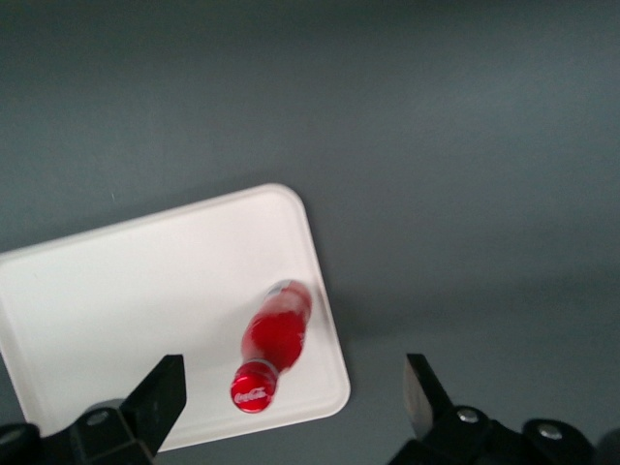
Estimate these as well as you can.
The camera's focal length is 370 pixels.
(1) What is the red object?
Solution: It is a small Coca-Cola bottle.
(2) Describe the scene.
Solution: A pale rectangular tray with rounded corners rests on a plain dark grey surface, with a red Coca-Cola bottle near one end of it. Two black gripper fingers reach in from the bottom of the view.
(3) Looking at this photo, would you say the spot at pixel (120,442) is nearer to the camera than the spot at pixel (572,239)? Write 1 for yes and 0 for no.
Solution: 1
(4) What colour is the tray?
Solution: The tray is white.
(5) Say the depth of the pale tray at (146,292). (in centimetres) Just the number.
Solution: 35.3
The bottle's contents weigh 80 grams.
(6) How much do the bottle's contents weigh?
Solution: 80 grams.
